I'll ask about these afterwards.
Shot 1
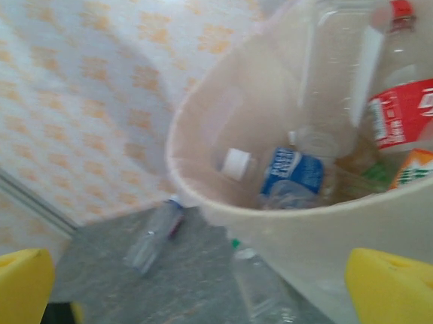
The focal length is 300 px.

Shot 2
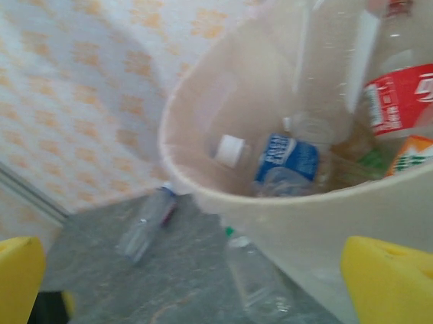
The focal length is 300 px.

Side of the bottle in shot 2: right.
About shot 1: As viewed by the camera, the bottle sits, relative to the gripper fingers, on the right.
